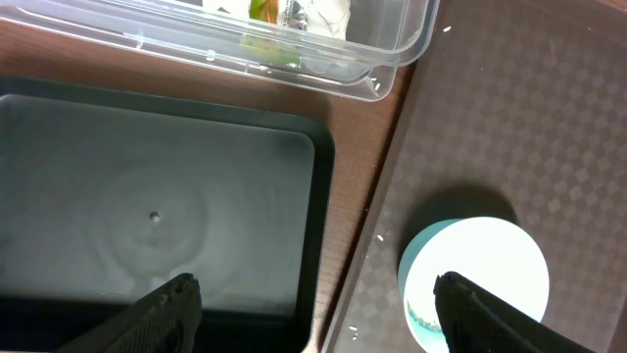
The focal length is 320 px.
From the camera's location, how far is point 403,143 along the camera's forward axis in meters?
0.28

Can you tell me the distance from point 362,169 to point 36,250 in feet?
0.90

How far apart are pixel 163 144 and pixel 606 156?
0.41 m

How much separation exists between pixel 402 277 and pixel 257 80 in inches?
7.99

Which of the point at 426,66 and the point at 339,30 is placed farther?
the point at 426,66

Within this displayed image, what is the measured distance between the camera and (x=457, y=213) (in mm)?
289

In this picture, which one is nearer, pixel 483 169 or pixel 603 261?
pixel 483 169

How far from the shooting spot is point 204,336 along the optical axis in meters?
0.26

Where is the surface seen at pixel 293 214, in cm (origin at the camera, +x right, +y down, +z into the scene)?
(-1.9, 3.2, 27.2)

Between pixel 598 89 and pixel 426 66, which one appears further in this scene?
pixel 598 89

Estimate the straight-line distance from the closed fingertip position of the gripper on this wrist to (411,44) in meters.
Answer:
0.14

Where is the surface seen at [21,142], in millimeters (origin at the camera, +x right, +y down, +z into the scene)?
(-228, -27, 244)

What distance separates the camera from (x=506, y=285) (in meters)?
0.28

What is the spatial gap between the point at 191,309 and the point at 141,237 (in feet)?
0.65

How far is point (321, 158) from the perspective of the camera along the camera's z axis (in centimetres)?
26.5

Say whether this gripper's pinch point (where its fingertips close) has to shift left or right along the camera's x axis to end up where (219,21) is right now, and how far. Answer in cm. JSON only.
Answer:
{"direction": "left", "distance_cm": 4.8}

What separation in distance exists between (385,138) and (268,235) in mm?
131

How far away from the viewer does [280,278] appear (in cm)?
27.5

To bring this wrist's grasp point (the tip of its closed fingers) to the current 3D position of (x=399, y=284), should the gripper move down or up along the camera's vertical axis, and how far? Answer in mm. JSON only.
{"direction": "down", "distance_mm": 62}

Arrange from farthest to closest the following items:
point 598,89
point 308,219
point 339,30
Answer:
1. point 598,89
2. point 308,219
3. point 339,30

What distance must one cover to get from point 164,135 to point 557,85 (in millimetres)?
352

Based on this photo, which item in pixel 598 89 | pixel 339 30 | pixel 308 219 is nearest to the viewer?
pixel 339 30

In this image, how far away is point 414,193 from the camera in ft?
0.93

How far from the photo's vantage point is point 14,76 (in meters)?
0.22

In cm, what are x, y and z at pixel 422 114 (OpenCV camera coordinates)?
(9.4, -5.5, 27.9)

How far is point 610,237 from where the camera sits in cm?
30.9

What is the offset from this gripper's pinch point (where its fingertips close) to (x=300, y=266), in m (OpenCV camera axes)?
(-0.012, 0.043, 0.180)
